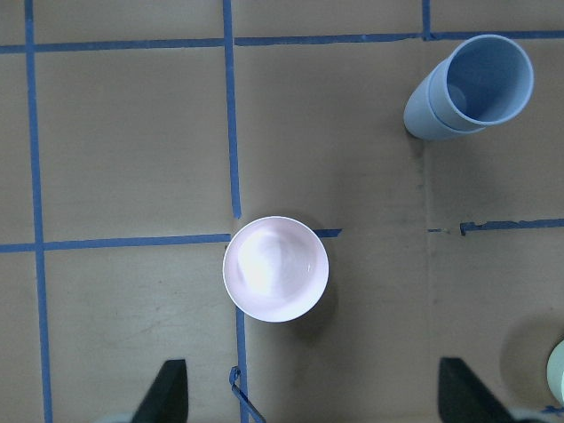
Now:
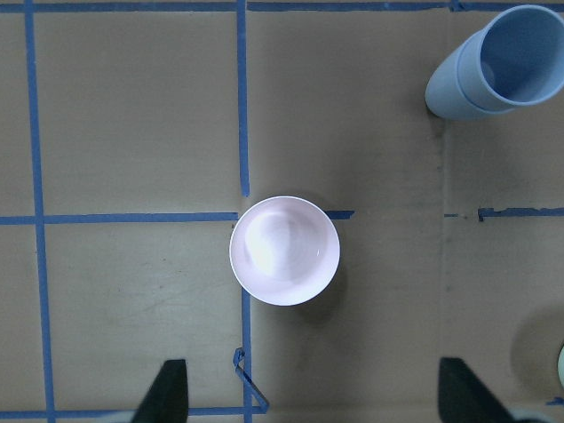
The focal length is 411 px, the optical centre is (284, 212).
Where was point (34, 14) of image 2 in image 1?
[35, 54]
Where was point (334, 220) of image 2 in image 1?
[322, 239]
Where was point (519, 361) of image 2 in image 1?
[508, 370]
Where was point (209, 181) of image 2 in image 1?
[202, 205]
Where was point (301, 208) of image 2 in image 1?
[291, 227]
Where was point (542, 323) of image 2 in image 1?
[528, 332]
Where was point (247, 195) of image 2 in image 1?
[239, 216]
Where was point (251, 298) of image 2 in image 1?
[245, 316]
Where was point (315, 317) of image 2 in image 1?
[308, 334]
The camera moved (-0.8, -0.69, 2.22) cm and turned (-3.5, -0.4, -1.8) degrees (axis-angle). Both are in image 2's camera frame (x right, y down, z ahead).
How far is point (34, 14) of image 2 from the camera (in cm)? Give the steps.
Same point in image 1: (35, 54)
Lens distortion: small
With the camera's turn undone = (35, 54) rotated by (3.5, 0.4, 1.8) degrees = (38, 17)
Disparity in x = 38 − 34 = 4 px, too small to triangulate
Depth ≈ 46.0 cm
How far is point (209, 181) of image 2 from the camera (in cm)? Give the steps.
Same point in image 1: (202, 205)
Lens distortion: small
With the camera's turn undone = (202, 205) rotated by (3.5, 0.4, 1.8) degrees = (205, 177)
Disparity in x = 205 − 209 = -4 px, too small to triangulate
Depth ≈ 48.0 cm
